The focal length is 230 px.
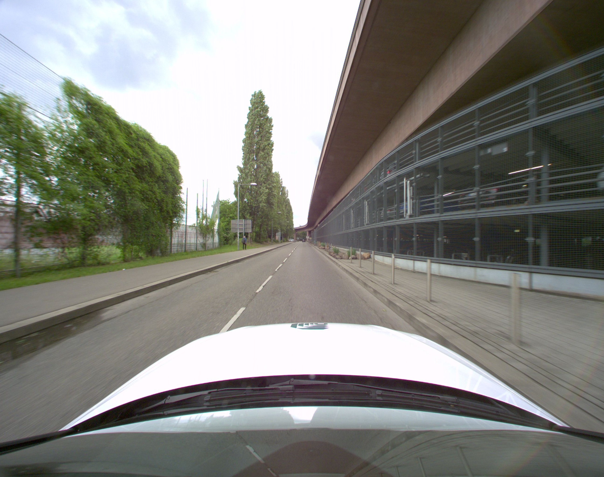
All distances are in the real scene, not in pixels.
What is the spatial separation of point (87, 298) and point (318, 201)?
49.5 meters

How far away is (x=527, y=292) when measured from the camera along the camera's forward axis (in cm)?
619

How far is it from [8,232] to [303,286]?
10194mm

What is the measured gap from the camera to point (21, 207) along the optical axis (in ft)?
25.8

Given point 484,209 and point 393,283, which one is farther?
point 484,209

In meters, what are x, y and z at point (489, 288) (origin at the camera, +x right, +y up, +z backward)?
(5.38, -1.48, -6.63)

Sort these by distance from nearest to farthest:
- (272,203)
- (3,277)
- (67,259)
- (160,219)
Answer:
(3,277), (67,259), (160,219), (272,203)

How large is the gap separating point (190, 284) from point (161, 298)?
6.11 feet

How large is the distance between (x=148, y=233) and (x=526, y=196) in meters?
18.7

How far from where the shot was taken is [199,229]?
2408cm

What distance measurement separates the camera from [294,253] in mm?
25182

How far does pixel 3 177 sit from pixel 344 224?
78.3 feet

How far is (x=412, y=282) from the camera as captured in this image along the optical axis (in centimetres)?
735

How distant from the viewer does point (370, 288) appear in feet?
21.7

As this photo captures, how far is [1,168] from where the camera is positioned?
7.15 metres

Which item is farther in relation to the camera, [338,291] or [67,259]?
[67,259]

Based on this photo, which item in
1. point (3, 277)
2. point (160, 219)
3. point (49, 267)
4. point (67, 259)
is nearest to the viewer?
point (3, 277)

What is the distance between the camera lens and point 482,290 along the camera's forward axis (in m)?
6.34

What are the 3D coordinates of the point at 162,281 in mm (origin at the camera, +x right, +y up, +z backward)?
(-4873, -1494, -7665)

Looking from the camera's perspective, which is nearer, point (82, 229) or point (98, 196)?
point (82, 229)

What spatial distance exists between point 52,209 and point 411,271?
15.1 m

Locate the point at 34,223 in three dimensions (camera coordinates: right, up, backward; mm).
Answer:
(-10132, 503, -8412)

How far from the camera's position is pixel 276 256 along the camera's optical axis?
20.7 metres
